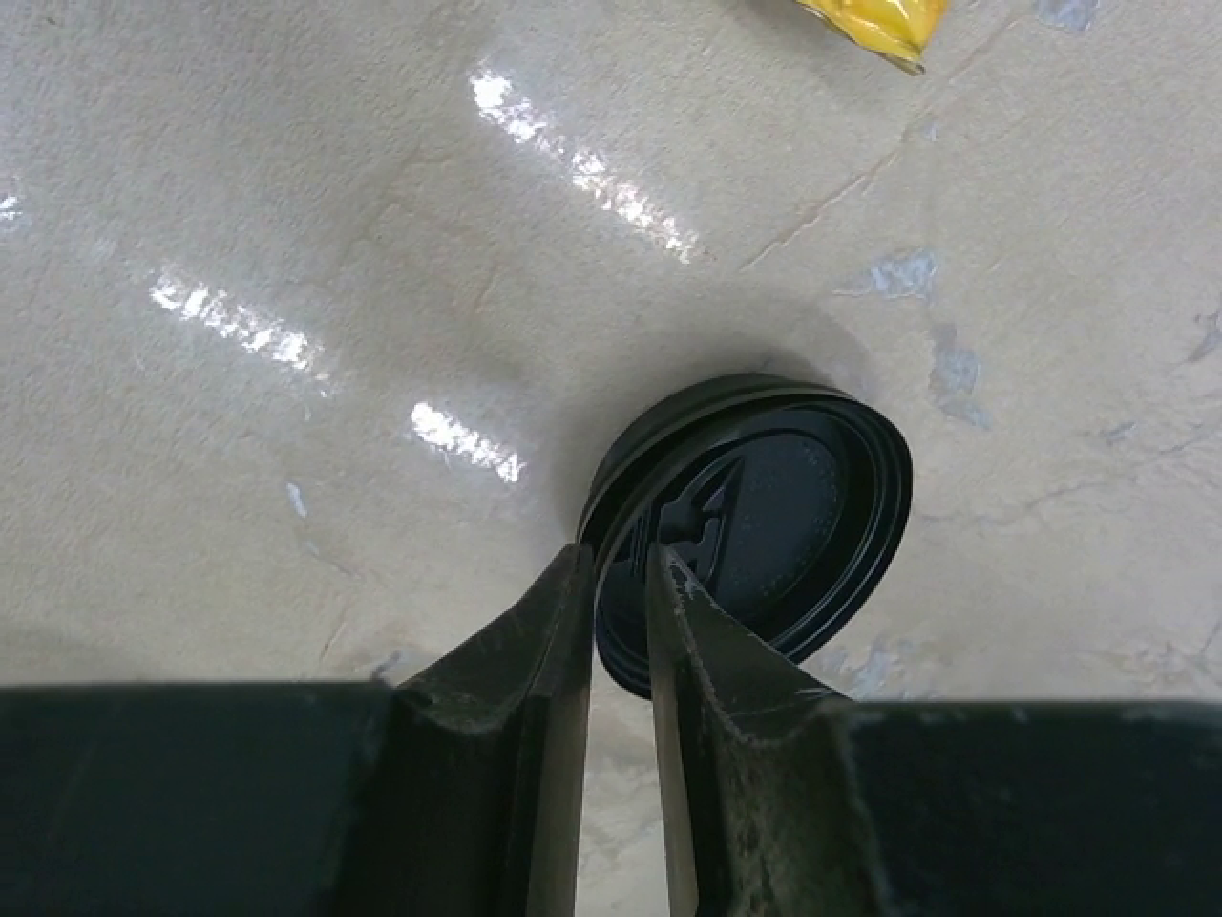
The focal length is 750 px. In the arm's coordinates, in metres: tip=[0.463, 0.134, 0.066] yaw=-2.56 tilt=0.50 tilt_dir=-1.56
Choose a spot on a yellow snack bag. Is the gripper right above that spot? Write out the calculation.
Yellow snack bag: at (892, 29)
Going straight down, the gripper lands at: (565, 455)
Error right in the image ≈ 0.058 m
Error up in the image ≈ 0.094 m
Image right, in the arm's axes = (cos(yaw), sin(yaw)) = (cos(-2.56), sin(-2.56)) = (-0.836, -0.549)
Image up, in the arm's axes = (-sin(yaw), cos(yaw)) = (0.549, -0.836)
Move = error right × image right + error up × image up = 0.058 × (-0.836, -0.549) + 0.094 × (0.549, -0.836) = (0.003, -0.110) m
Goal = tip + move = (0.463, 0.134) + (0.003, -0.110) = (0.466, 0.024) m
Distance to move = √(0.003² + (-0.110)²) = 0.110 m
Lined up (within 0.02 m)? 0.110 ≥ 0.02, so no
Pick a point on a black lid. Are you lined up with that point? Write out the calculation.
Black lid: at (770, 478)
Going straight down, the gripper lands at: (565, 455)
Error right in the image ≈ 0.050 m
Error up in the image ≈ -0.006 m
Image right, in the arm's axes = (cos(yaw), sin(yaw)) = (cos(-2.56), sin(-2.56)) = (-0.836, -0.549)
Image up, in the arm's axes = (-sin(yaw), cos(yaw)) = (0.549, -0.836)
Move = error right × image right + error up × image up = 0.050 × (-0.836, -0.549) + (-0.006) × (0.549, -0.836) = (-0.045, -0.022) m
Goal = tip + move = (0.463, 0.134) + (-0.045, -0.022) = (0.418, 0.112) m
Distance to move = √((-0.045)² + (-0.022)²) = 0.050 m
Lined up (within 0.02 m)? 0.050 ≥ 0.02, so no
